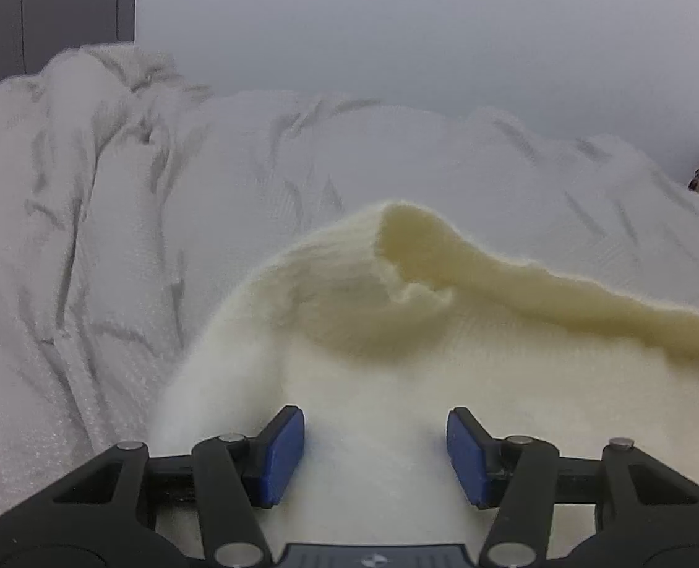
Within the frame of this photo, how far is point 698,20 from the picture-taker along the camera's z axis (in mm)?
706

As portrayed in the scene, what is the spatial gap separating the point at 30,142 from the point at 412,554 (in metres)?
0.58

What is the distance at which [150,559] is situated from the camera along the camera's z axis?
5.4cm

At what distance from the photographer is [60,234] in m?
0.30

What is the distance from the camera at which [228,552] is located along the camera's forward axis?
0.06 metres

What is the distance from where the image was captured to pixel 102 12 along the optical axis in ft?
3.64

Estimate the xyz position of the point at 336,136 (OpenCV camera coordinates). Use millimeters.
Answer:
(-16, -172, 518)

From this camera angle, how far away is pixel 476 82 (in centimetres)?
99.0

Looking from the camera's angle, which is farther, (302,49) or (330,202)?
(302,49)

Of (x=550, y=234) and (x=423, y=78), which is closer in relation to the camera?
(x=550, y=234)

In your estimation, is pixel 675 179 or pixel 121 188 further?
pixel 675 179

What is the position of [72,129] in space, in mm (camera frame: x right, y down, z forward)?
(-312, -178, 430)

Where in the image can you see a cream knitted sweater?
(501,367)

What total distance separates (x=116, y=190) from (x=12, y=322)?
16.6cm

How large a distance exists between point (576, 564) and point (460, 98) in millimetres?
1112

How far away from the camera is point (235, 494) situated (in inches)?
3.02

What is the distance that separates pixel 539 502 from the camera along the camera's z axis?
71mm

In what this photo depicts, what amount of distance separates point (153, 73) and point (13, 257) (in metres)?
0.52
